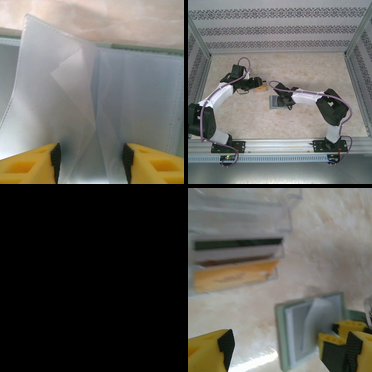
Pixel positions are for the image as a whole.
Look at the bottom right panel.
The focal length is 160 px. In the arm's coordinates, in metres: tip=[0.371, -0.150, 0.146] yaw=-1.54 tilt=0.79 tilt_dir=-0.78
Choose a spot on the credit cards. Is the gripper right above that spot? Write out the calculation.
Credit cards: at (234, 254)
Going straight down, the gripper lands at: (229, 311)
Error right in the image ~ -0.013 m, ignoring height (the point only appears right of the landing spot because of the viewpoint)
Error up in the image ~ 0.062 m
Image right, in the arm's axes = (cos(yaw), sin(yaw)) = (cos(-1.54), sin(-1.54)) = (0.031, -1.000)
Image up, in the arm's axes = (-sin(yaw), cos(yaw)) = (1.000, 0.031)
Move = error right * image right + error up * image up = -0.013 * (0.031, -1.000) + 0.062 * (1.000, 0.031) = (0.062, 0.015) m
New position = tip + move = (0.371, -0.150) + (0.062, 0.015) = (0.433, -0.135) m
Length of the move = sqrt(0.062**2 + 0.015**2) = 0.064 m
Lined up (within 0.02 m)? 0.064 >= 0.02, so no
